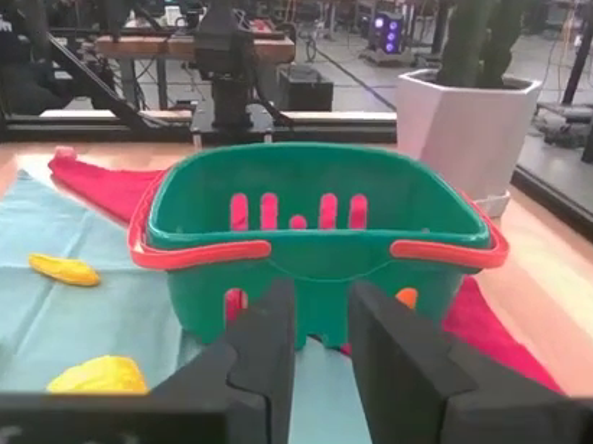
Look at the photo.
Operator: For a person standing where the camera is and facing the same way, which hand, right or left, is nearer to the blue cloth at (61,325)?
Robot: Left.
Operator: If you pull the blue cloth at (61,325) toward the centre of the photo, on which side of it are you, right or left?
Robot: Right.
Operator: Is the pixel column number of the yellow toy lemon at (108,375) higher than that of the image's centre column?
Robot: No.
Operator: Swiping the yellow toy lemon away from the gripper: left or right, from the camera's view?
Robot: Left.
